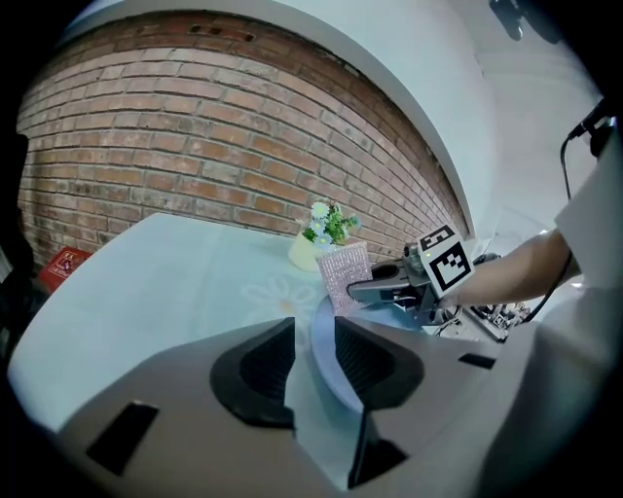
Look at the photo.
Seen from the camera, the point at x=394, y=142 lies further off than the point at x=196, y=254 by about 26.8 centimetres.
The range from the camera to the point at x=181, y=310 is 14.6 centimetres.
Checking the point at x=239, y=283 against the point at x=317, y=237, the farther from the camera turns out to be the point at x=317, y=237.
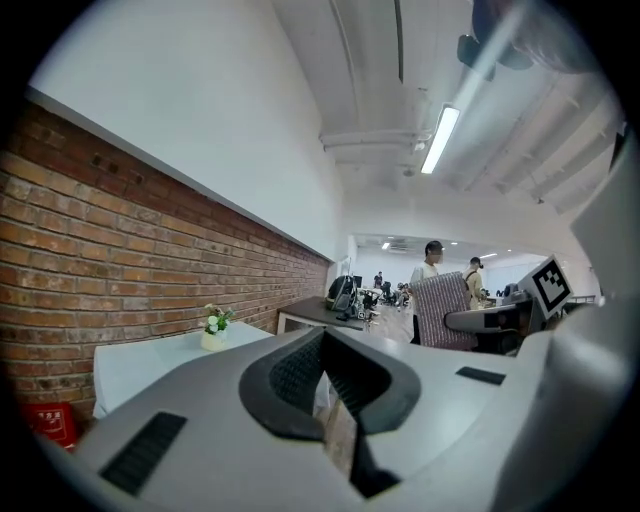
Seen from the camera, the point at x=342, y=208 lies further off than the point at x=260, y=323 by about 210.7 centimetres.
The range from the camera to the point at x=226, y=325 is 54.4 centimetres.
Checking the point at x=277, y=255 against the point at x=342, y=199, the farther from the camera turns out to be the point at x=342, y=199.
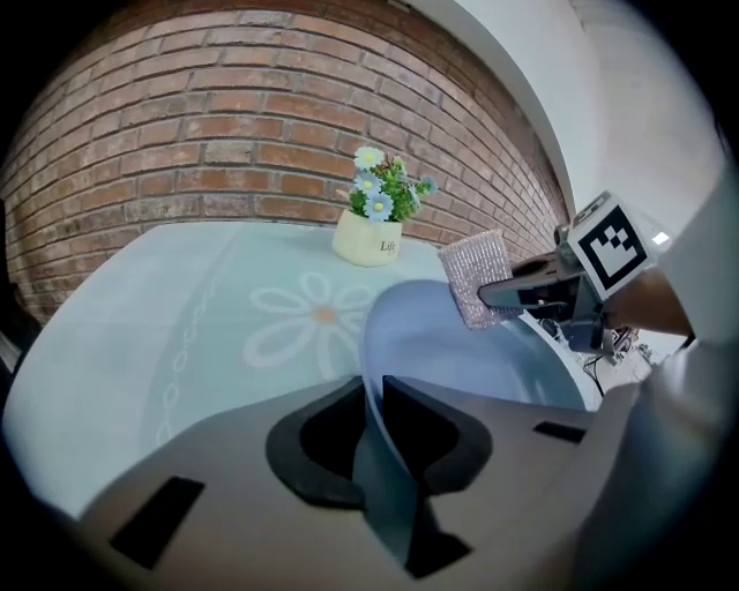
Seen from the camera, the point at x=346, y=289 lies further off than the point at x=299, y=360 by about 9.6 centimetres.
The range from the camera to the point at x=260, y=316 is 14.3 centimetres.
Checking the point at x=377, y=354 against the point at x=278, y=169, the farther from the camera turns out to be the point at x=278, y=169.
